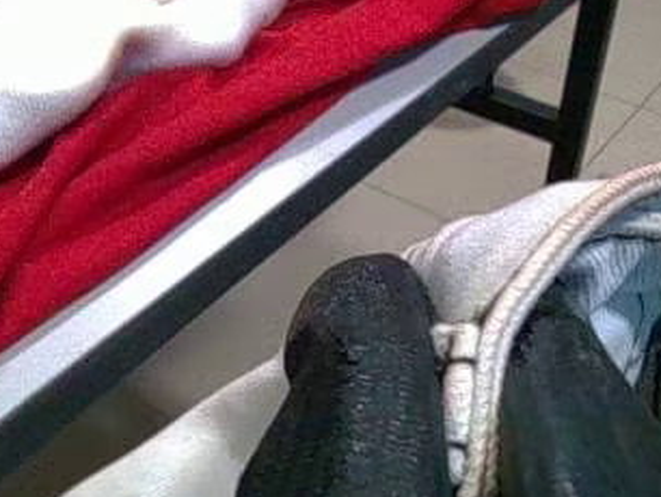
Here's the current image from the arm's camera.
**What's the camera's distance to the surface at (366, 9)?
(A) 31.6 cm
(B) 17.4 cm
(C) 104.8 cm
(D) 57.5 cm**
(A)

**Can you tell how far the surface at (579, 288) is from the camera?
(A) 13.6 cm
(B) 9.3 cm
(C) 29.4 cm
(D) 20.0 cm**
(B)

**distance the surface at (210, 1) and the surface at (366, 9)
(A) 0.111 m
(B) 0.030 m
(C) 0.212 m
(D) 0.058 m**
(D)

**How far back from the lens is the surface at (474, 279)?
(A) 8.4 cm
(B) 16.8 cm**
(A)

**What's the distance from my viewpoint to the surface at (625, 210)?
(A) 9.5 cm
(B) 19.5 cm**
(A)

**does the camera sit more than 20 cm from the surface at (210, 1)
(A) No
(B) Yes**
(B)

